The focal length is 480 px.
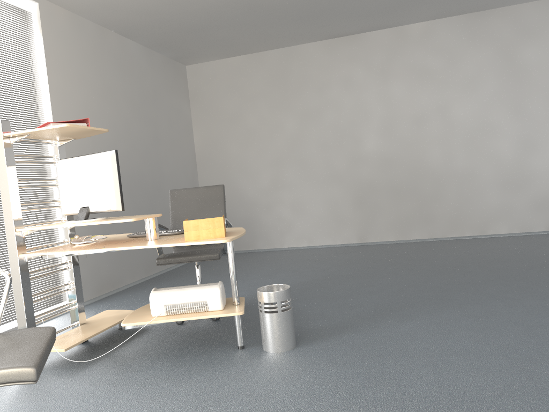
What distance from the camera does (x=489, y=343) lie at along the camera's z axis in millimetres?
2647

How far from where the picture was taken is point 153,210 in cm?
614

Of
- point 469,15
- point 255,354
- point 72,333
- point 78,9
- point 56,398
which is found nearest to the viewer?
point 56,398

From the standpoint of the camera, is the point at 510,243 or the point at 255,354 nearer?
the point at 255,354

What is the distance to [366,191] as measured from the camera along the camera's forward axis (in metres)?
6.83

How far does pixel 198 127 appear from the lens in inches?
294

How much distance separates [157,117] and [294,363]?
468 centimetres

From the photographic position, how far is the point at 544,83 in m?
6.12

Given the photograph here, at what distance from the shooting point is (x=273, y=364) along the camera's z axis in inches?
105

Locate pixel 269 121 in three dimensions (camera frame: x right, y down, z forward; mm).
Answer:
(-69, -1270, 7150)

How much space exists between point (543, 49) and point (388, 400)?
573 cm

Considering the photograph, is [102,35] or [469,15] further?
[469,15]

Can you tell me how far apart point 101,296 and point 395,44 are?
4988 millimetres

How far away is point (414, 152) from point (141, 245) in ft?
15.9

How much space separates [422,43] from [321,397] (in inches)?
220

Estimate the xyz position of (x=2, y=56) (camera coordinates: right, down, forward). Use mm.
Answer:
(-2353, -1298, 4119)

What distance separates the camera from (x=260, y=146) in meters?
7.22

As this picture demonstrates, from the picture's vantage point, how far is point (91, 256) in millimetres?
4901

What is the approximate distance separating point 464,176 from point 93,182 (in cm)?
512

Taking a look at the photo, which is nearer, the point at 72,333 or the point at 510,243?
the point at 72,333

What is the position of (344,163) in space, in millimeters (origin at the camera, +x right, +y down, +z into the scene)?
(1014, -618, 6890)

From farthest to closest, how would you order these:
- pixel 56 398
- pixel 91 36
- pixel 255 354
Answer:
pixel 91 36
pixel 255 354
pixel 56 398

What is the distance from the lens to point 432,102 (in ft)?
21.3
